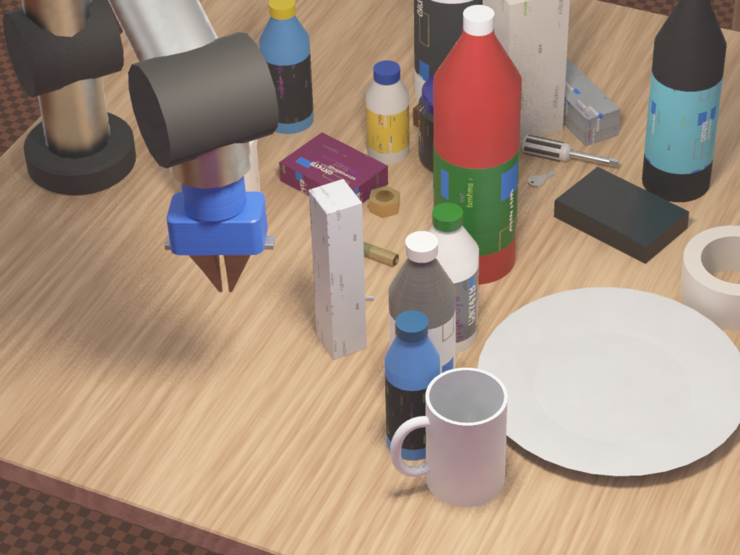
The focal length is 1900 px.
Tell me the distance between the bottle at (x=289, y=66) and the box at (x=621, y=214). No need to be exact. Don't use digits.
forty-two centimetres
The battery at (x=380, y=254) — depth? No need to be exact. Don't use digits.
two hundred three centimetres
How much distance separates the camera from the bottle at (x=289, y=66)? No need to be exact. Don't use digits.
two hundred fifteen centimetres
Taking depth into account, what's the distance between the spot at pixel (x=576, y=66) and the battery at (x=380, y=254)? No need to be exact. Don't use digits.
thirty-eight centimetres
